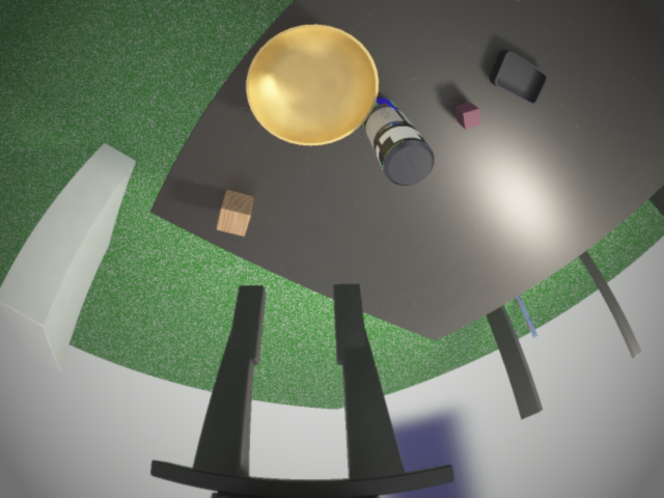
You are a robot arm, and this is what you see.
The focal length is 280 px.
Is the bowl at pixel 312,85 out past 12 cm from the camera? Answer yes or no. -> yes
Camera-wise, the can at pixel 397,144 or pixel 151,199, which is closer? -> the can at pixel 397,144
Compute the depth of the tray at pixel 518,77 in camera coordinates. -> 29.7 cm
